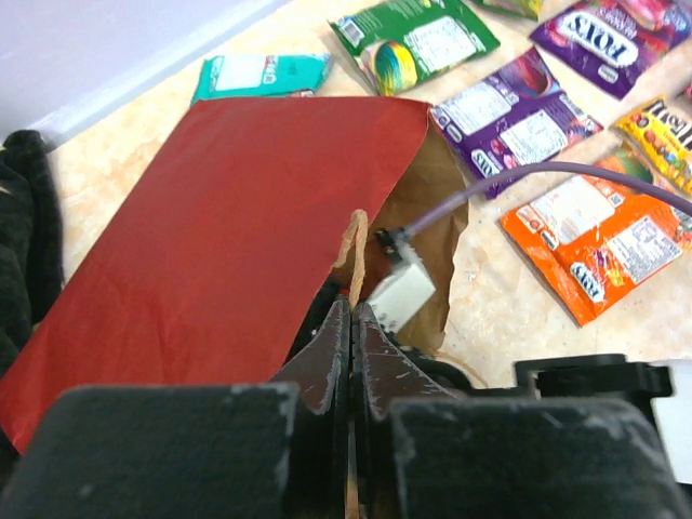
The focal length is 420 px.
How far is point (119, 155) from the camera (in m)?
0.509
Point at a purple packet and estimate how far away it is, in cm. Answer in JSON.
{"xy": [515, 119], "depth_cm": 46.6}
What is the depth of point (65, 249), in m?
0.474
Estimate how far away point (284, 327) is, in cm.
24.7
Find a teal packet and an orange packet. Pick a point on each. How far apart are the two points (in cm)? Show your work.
Teal packet: pixel (294, 75), depth ≈ 49.2 cm
Orange packet: pixel (597, 237), depth ≈ 42.1 cm
Offset in the image plane ≈ 36.9 cm
Depth offset = 49.2 - 42.1 = 7.1 cm
Total distance = sqrt(offset in the image plane^2 + depth offset^2) = sqrt(36.9^2 + 7.1^2) = 37.6 cm
